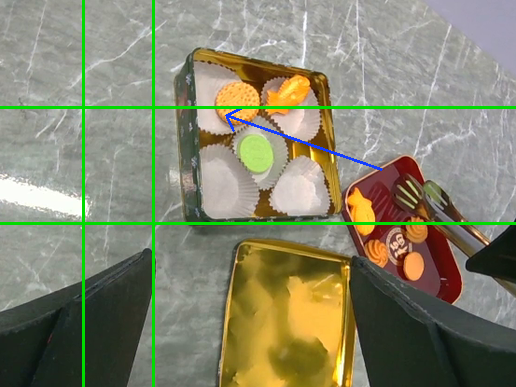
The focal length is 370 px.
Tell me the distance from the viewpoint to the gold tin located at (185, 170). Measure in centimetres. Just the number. 36.5
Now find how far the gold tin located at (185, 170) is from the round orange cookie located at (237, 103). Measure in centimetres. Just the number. 9.7
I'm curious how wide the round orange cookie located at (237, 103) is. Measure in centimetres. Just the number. 4.9
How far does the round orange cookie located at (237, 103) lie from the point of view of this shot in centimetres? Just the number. 39.6
